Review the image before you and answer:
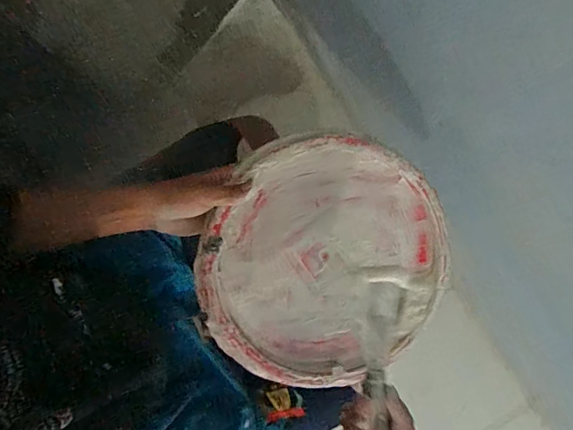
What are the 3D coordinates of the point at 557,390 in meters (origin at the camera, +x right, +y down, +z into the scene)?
(0.578, 0.375, 0.887)

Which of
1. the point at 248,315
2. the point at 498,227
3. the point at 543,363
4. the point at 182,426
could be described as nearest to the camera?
the point at 248,315

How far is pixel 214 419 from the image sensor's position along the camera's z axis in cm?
56.9

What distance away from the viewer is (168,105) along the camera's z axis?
37.63 inches

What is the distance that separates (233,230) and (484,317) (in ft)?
2.527

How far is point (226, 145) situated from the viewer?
22.95 inches

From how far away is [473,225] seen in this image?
3.389 ft

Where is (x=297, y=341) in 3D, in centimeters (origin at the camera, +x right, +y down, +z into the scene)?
(1.4, 15.6, 52.1)

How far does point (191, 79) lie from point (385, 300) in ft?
2.701

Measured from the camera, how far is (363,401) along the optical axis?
34.7 centimetres

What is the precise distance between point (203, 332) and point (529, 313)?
75.9cm

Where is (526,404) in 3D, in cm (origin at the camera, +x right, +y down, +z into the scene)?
(51.0, 40.3, 88.5)

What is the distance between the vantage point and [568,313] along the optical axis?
904 mm

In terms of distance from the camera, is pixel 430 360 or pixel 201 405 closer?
pixel 201 405

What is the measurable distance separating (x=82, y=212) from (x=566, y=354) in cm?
97.2

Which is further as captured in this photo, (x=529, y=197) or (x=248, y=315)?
(x=529, y=197)

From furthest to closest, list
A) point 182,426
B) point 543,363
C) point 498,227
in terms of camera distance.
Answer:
point 498,227
point 543,363
point 182,426

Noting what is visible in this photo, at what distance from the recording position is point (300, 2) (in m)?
0.829

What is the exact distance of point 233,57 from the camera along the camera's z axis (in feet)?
3.226

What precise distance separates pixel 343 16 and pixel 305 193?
1.676ft

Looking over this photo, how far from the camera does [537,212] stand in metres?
0.956

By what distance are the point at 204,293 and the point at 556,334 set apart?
2.694ft

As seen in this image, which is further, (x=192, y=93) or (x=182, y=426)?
(x=192, y=93)
